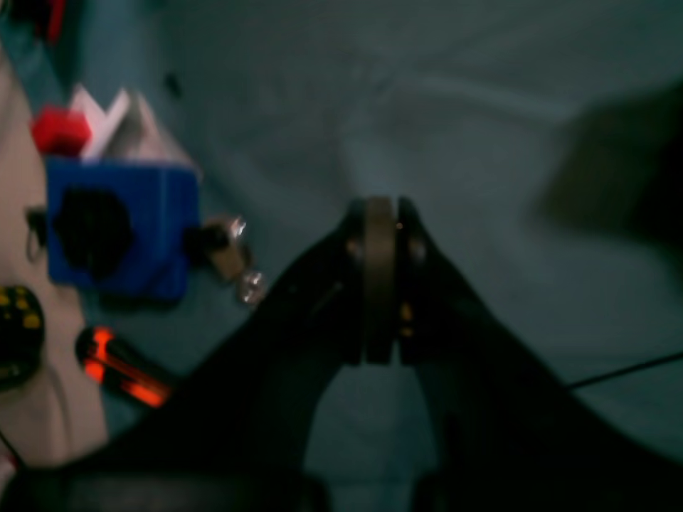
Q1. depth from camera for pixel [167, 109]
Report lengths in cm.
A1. Around 32.4 cm.

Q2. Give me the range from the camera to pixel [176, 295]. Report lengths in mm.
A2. The camera is 295 mm from pixel [176, 295].

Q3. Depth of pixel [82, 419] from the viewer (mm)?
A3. Roughly 400 mm.

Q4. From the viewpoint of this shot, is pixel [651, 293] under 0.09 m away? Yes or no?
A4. no

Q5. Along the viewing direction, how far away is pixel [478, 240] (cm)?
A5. I'd say 20.8 cm.

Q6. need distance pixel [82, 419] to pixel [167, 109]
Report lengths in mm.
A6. Best guess: 309 mm.

